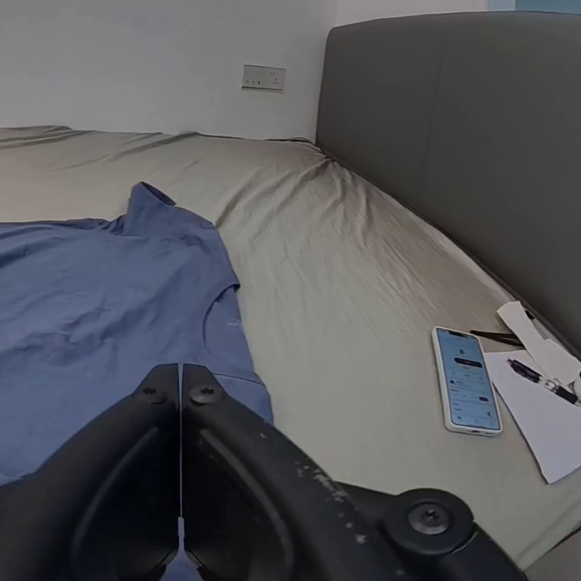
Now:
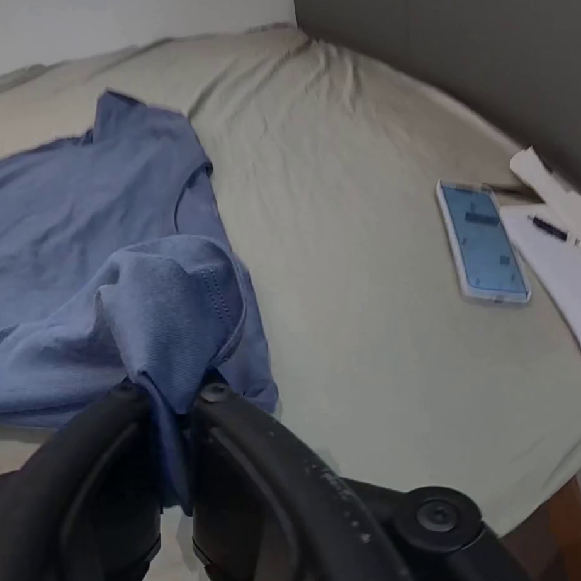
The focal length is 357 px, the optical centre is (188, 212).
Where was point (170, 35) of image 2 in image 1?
[196, 130]
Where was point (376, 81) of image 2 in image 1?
[386, 217]
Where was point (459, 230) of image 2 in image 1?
[448, 372]
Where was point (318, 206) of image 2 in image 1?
[330, 338]
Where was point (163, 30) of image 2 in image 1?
[191, 124]
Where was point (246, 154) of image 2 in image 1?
[268, 277]
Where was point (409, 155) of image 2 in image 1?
[410, 297]
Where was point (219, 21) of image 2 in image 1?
[243, 126]
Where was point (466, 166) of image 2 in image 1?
[459, 311]
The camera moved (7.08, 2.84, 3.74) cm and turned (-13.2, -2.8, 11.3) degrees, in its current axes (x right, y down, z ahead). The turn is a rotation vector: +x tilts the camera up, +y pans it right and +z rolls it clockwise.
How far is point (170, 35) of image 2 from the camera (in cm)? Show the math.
In image 1: (196, 130)
Lens distortion: too large to triangulate
Estimated depth ≈ 129.6 cm
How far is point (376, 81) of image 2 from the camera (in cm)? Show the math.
In image 1: (386, 217)
Lens distortion: too large to triangulate
Estimated depth ≈ 67.0 cm
